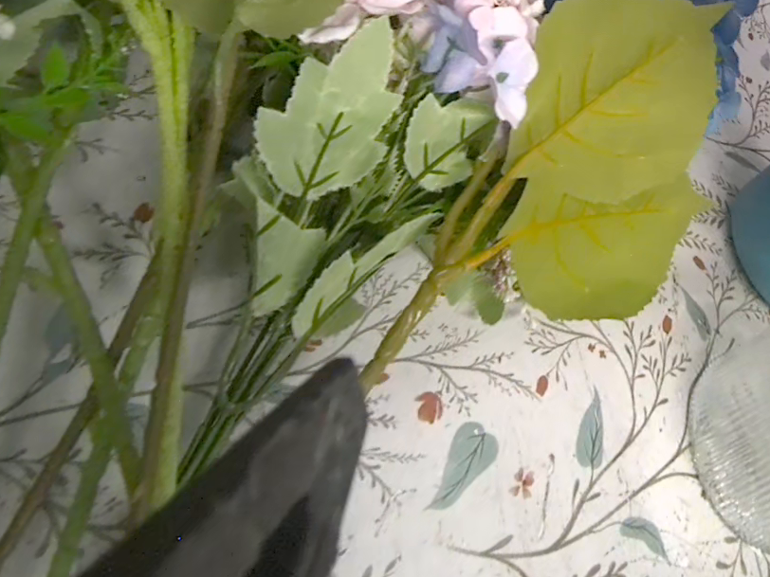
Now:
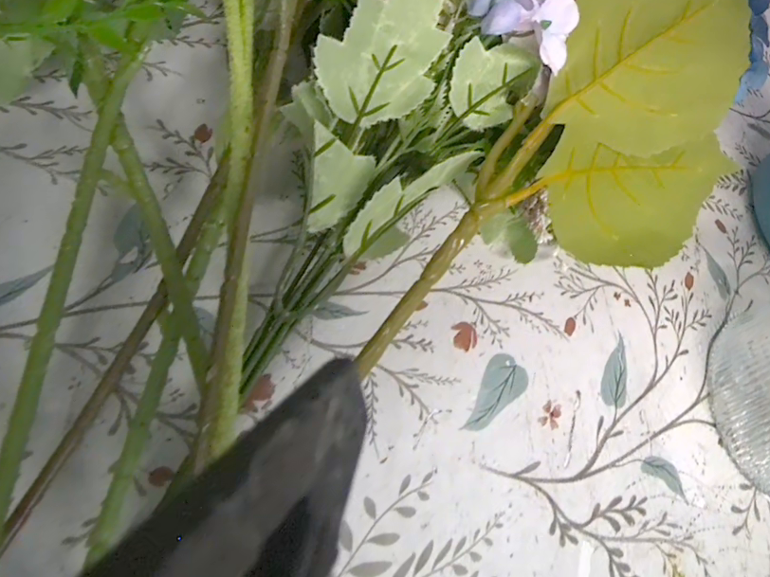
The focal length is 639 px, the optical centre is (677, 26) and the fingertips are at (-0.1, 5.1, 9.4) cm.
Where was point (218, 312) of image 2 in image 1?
[149, 418]
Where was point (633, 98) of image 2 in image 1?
[599, 143]
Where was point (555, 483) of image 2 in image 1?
[528, 558]
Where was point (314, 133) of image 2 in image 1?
[257, 210]
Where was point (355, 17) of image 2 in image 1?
[297, 86]
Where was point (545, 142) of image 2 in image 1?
[508, 198]
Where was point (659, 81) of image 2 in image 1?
[625, 124]
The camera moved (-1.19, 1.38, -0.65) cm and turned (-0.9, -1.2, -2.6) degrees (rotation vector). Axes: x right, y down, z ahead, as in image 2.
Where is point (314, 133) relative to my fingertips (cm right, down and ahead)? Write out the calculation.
Match in image 1: (257, 210)
Lens distortion: small, but non-square pixels can throw off triangulation
Estimated depth ≈ 23.4 cm
Right of the camera ≈ -13.3 cm
Down from the camera ≈ 3.7 cm
Offset = (right, down, depth) - fingertips = (-13.3, 3.7, 23.4) - (-0.1, 5.1, 9.4) = (-13.2, -1.4, 14.0) cm
Between the fingers? no
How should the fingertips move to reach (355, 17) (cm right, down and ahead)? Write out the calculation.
Match in image 1: (297, 86)
Lens distortion: small
Without the rotation = (297, 86) rotated by (0.9, 1.2, 2.6) degrees = (313, 58)
Parallax in x = 313 - 355 = -42 px
Pixels from centre = 313 - 677 = -364 px
Depth = (focal length * move right - pixels from centre * move ahead) / parallax = (639 * (-1.19) - (-364) * (-0.65)) / (-42) = (-760.41 - 236.6) / (-42) = -997.01 / (-42) = 23.7 cm
Right of the camera = (x - centre x) * depth / focal length = (355 - 677) * 23.7 / 639 = -11.9 cm
Down from the camera = (y - centre y) * depth / focal length = (17 - 26) * 23.7 / 639 = -0.3 cm
Offset = (right, down, depth) - fingertips = (-11.9, -0.3, 23.7) - (-0.1, 5.1, 9.4) = (-11.8, -5.4, 14.3) cm
Between the fingers? no
